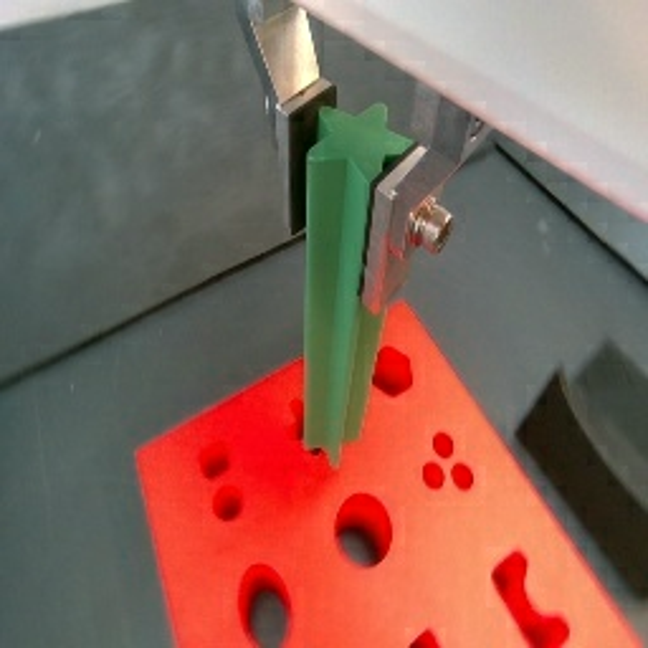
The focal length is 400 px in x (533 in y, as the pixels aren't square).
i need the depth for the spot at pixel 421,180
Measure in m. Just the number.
0.11

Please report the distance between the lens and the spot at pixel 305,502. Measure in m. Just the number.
0.26

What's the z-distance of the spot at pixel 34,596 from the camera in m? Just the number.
0.27

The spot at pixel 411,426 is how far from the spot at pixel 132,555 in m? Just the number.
0.21

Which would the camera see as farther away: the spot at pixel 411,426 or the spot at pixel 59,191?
spot at pixel 59,191

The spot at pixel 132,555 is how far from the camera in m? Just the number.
0.28

